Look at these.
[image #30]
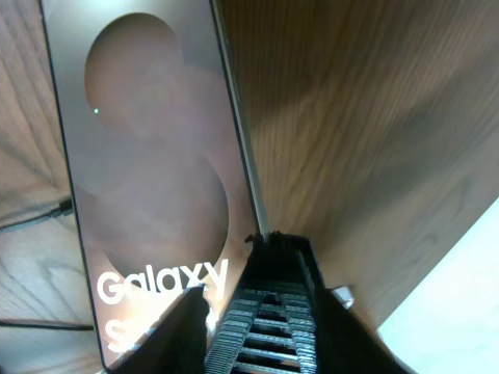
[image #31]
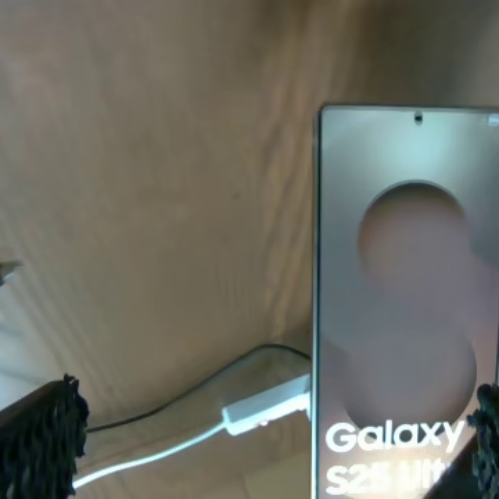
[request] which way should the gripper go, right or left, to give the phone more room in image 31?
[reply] left
